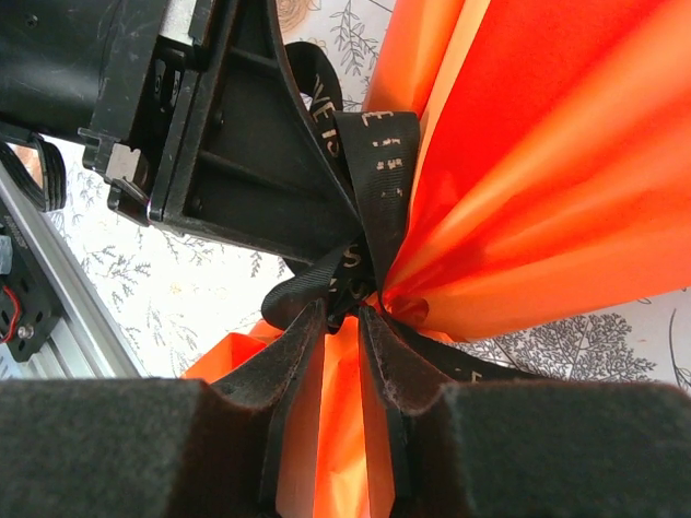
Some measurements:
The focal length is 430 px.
[request] Now find how far the paper seen at (562, 162) is from the point at (647, 350). Tell me briefly.
[reply] ~10 cm
[request] What is the depth value of the point at (445, 322)? Tell me briefly.
[reply] Estimated at 16 cm.
[request] Looking at this photo, what's the depth of the paper seen at (562, 162)? Answer in a sentence.
[reply] That's 13 cm.
[request] How far away from the viewer does the ribbon seen at (376, 173) sit? Answer in a sentence.
[reply] That's 15 cm.
